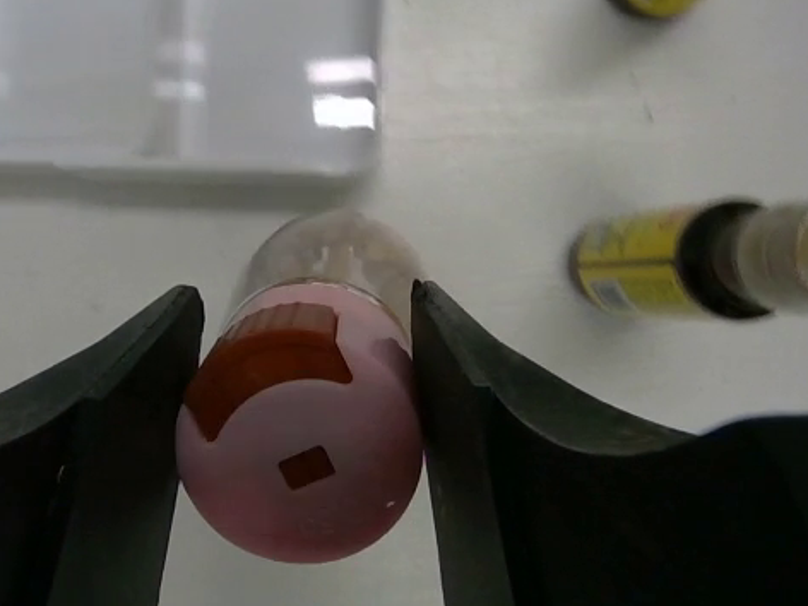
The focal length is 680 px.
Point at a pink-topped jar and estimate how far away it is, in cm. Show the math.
Pixel: (298, 444)
Endpoints: (190, 386), (413, 386)
Size in the image = 413 − 190 = 223 px
Real size ≈ 3.8 cm
Depth = focal length × real size / size in the image = 680 × 3.8 / 223 = 11.6 cm
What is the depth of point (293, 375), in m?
0.11
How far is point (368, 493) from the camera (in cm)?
11.2
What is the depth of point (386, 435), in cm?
11.0
